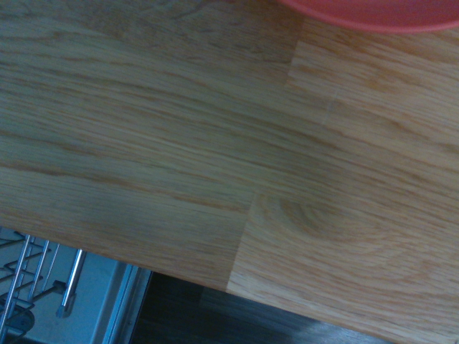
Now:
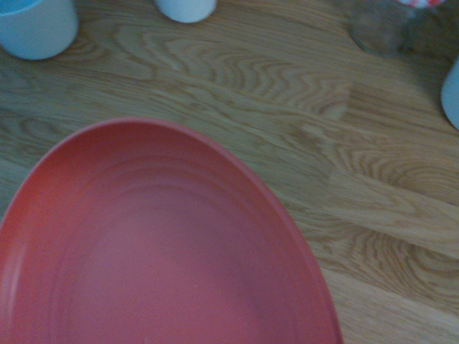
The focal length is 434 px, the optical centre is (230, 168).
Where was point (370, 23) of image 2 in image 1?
out of view
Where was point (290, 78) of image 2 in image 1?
out of view
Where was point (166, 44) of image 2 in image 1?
out of view
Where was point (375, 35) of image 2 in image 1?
out of view
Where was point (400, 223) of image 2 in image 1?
out of view
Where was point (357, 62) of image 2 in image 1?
out of view
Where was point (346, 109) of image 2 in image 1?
out of view
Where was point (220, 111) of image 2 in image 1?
out of view
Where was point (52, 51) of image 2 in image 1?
out of view
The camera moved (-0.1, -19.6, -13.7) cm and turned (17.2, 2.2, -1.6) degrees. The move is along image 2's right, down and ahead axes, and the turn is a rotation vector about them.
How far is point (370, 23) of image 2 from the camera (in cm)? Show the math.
Same point in image 1: out of view, so can't triangulate
Depth by eye ≈ 45.4 cm
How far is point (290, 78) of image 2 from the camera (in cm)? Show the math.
Same point in image 1: out of view, so can't triangulate
Depth by eye ≈ 46.0 cm
